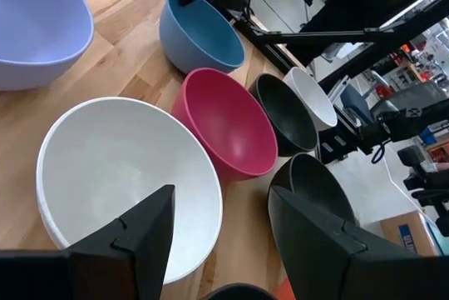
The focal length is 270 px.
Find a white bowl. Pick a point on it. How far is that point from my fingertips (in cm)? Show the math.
Where the fingertips would meet: at (227, 199), depth ~ 11.0 cm
White bowl: at (120, 150), depth ~ 26.0 cm
Ahead = object depth - fingertip depth = 26.0 - 11.0 = 15.0 cm
Right of the fingertips ~ -8.9 cm
Down from the fingertips ~ -2.1 cm
Distance = sqrt(ahead**2 + right**2 + down**2) = sqrt(15.0**2 + (-8.9)**2 + (-2.1)**2) = 17.6 cm
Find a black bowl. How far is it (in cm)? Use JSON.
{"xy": [284, 107], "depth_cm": 51.4}
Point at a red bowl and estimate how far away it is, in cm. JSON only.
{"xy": [218, 109], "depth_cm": 39.9}
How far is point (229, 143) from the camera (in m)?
0.399
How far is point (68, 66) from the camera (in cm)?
22.6
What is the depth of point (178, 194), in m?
0.264
